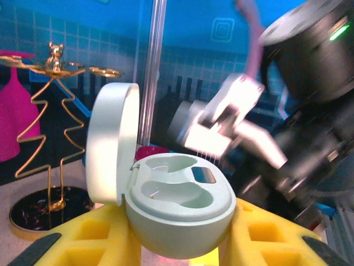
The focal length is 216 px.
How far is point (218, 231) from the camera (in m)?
0.065
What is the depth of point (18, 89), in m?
0.418
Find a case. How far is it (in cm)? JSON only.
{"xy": [177, 205], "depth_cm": 6.4}
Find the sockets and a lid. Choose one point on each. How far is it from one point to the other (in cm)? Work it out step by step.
Sockets: at (182, 191), depth ≈ 7.3 cm
Lid: at (113, 144), depth ≈ 5.4 cm
Difference across the image ≈ 2.5 cm
Depth difference = 7.3 − 5.4 = 1.9 cm
Total distance = √(difference across the image² + depth difference²) = √(2.5² + 1.9²) = 3.1 cm
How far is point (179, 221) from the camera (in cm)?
6.1
